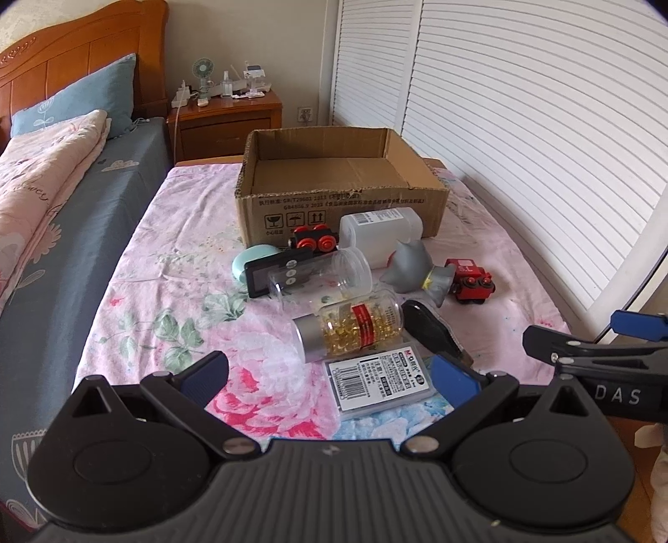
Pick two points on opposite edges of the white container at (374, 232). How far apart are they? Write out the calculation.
Real size ≈ 9.2 cm
Edge pixels: (338, 244), (421, 233)
Size in the image = √((421 - 338)² + (244 - 233)²) = 84 px
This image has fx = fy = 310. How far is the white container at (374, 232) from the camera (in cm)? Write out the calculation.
Distance from the camera = focal length · real size / size in the image = 310 · 9.2 / 84 = 34.0 cm
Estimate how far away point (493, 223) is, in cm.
43.9
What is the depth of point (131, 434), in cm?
5.3
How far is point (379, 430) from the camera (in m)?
0.224
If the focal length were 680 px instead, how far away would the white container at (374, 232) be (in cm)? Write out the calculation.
Distance from the camera = focal length · real size / size in the image = 680 · 9.2 / 84 = 74.5 cm
